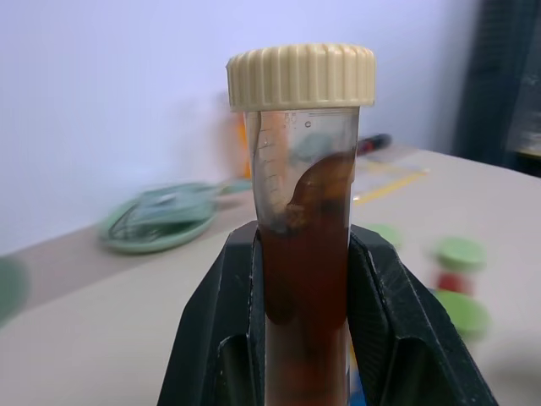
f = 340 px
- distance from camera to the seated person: Seated person not found.
- the cream cap observed depth: 7 cm.
